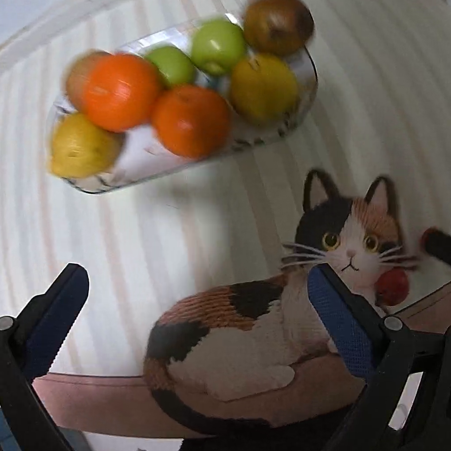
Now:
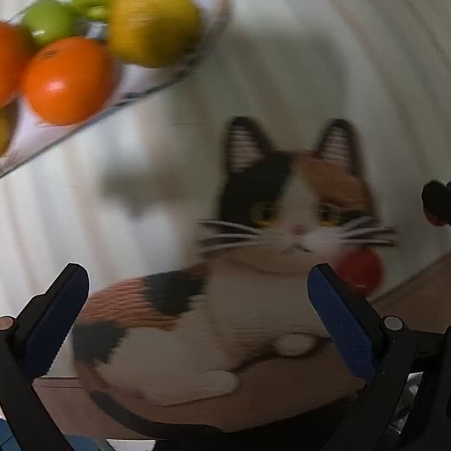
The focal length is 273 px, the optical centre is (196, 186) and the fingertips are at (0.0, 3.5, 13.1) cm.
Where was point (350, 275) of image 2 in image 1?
[382, 289]
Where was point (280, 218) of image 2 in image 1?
[338, 244]
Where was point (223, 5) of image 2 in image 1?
[312, 81]
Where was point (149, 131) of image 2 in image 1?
[250, 172]
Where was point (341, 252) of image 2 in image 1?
[378, 272]
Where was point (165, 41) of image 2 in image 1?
[275, 107]
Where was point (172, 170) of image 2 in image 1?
[266, 204]
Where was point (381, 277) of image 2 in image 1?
[405, 293]
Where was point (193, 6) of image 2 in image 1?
[296, 82]
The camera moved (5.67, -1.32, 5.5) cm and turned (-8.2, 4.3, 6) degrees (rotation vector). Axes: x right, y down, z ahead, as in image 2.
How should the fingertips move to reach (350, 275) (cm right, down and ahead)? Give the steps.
In image 1: (382, 289)
Lens distortion: too large to triangulate
Depth by eye ~ 14.5 cm
Right of the camera ~ 9.6 cm
Down from the camera ~ 5.5 cm
Offset = (right, down, depth) - fingertips = (9.6, 5.5, 14.5) - (0.0, 3.5, 13.1) = (9.6, 2.0, 1.4) cm
Between the fingers? no
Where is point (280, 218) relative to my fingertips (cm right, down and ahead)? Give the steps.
In image 1: (338, 244)
Lens distortion: too large to triangulate
Depth by eye ~ 16.4 cm
Right of the camera ~ 5.2 cm
Down from the camera ~ 2.0 cm
Offset = (right, down, depth) - fingertips = (5.2, 2.0, 16.4) - (0.0, 3.5, 13.1) = (5.2, -1.5, 3.3) cm
Between the fingers? no
